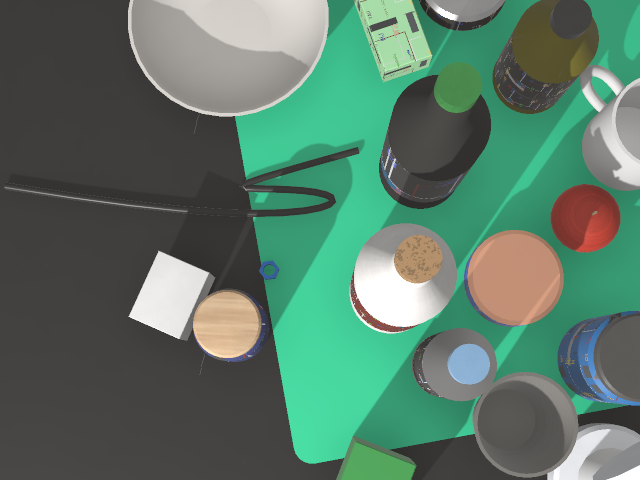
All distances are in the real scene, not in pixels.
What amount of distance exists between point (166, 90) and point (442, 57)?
25.8cm

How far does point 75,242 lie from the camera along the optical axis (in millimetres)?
1017

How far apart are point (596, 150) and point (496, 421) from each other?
0.257 metres

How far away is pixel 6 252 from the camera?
3.335ft

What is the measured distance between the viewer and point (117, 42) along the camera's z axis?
1040mm

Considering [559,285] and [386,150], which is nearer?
[386,150]

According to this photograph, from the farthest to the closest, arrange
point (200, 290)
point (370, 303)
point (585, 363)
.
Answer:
1. point (200, 290)
2. point (585, 363)
3. point (370, 303)

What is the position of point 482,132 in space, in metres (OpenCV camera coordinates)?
(0.120, -0.080, 0.820)

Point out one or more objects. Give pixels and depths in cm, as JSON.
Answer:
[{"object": "bottle", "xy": [434, 136], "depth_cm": 79.7}]

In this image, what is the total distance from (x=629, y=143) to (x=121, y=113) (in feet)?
1.545

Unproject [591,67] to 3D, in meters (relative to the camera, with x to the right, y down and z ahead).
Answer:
(0.234, -0.148, 0.954)

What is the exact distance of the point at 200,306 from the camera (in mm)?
914

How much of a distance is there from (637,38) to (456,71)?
0.383m

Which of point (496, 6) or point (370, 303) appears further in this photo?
point (496, 6)

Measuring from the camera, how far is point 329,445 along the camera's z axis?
3.261 feet

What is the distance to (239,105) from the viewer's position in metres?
1.008

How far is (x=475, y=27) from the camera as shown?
3.377 feet

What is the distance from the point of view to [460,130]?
79.1cm
